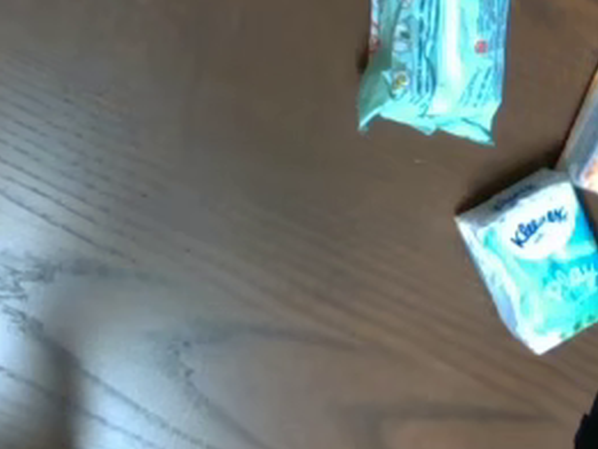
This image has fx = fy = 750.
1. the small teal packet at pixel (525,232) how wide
Close to 2.1 inches.
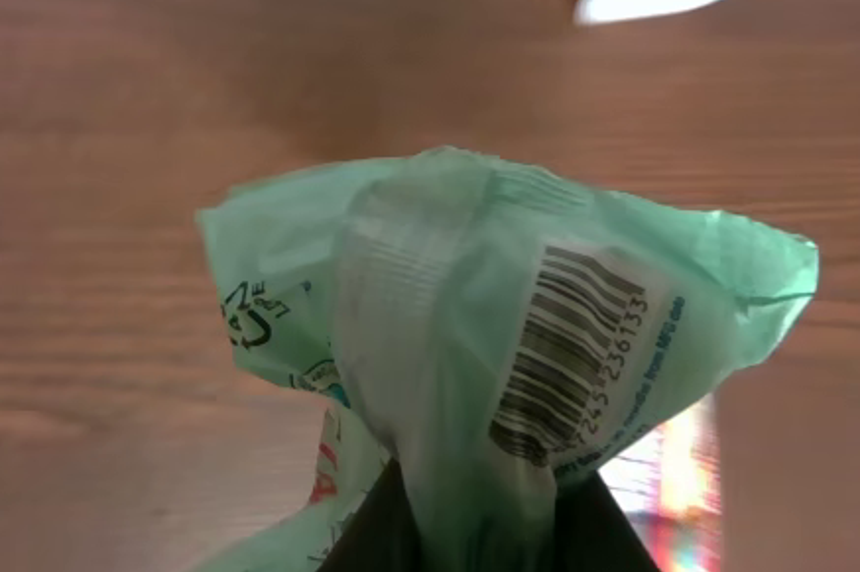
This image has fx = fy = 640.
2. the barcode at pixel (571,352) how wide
Close to 0.5 inches.
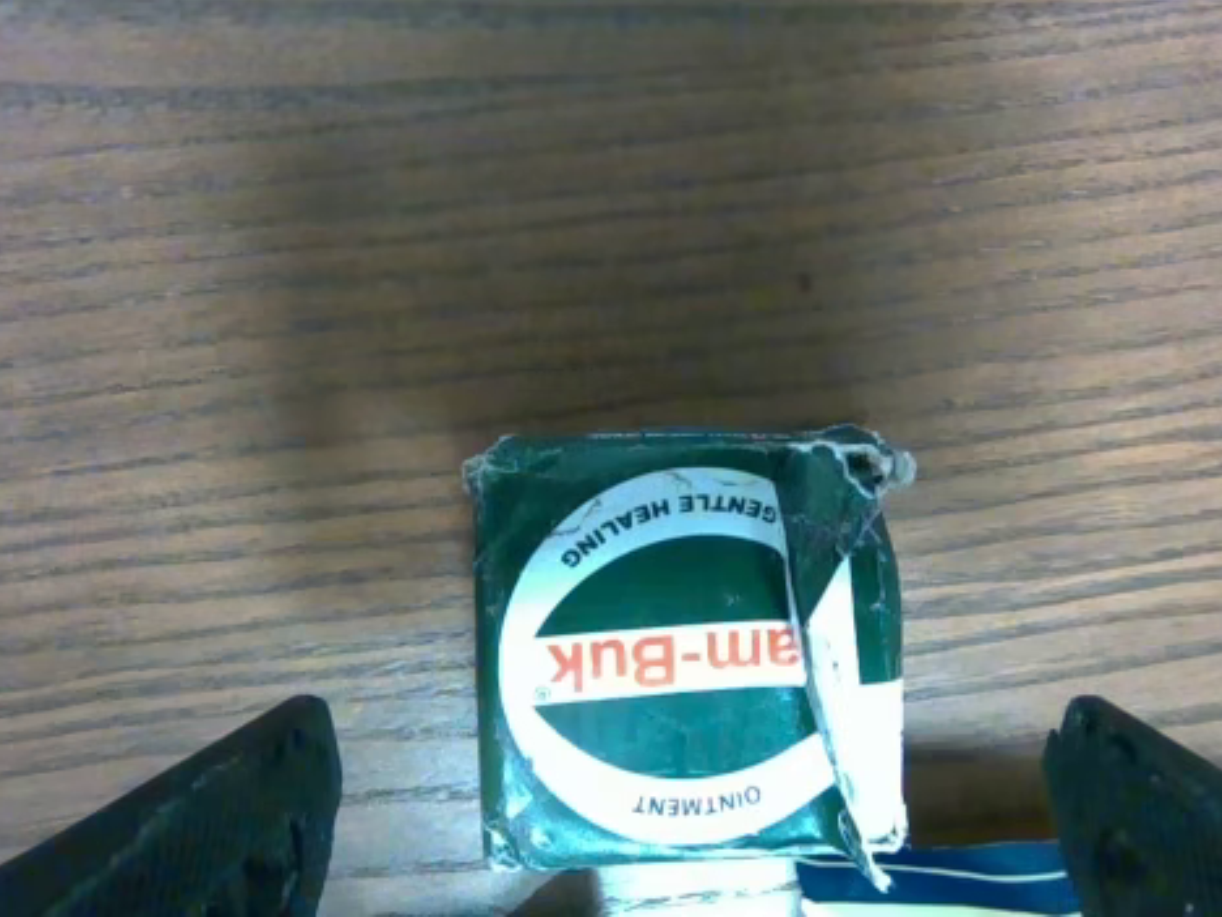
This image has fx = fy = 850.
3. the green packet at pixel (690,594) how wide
Close to 2.4 inches.
